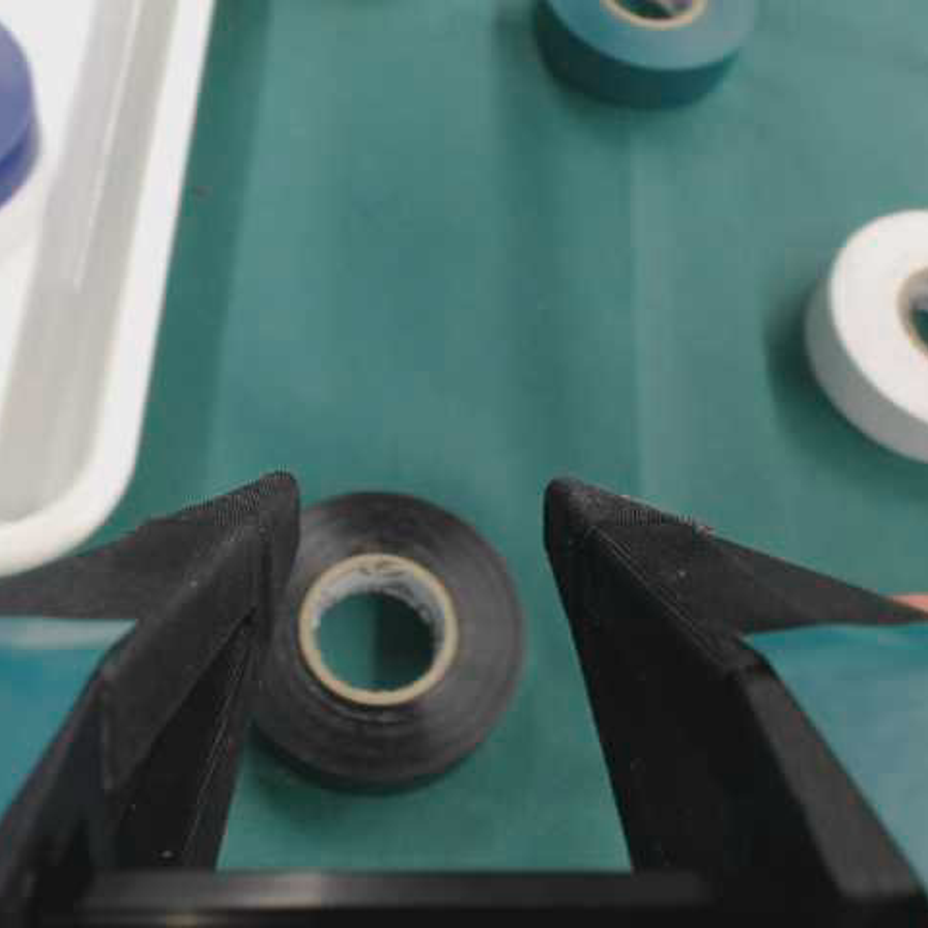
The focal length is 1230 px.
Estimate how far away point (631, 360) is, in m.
0.348
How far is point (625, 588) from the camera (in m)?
0.124
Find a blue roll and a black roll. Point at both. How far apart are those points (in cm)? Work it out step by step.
Blue roll: at (652, 53), depth: about 37.8 cm
Black roll: at (377, 739), depth: about 27.1 cm
Offset in the image plane: about 20.4 cm
Depth offset = 37.8 - 27.1 = 10.7 cm
Straight-line distance = sqrt(offset in the image plane^2 + depth offset^2) = sqrt(20.4^2 + 10.7^2) = 23.0 cm
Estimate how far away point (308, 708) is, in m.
0.273
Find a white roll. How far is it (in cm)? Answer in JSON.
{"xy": [919, 327], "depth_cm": 36.6}
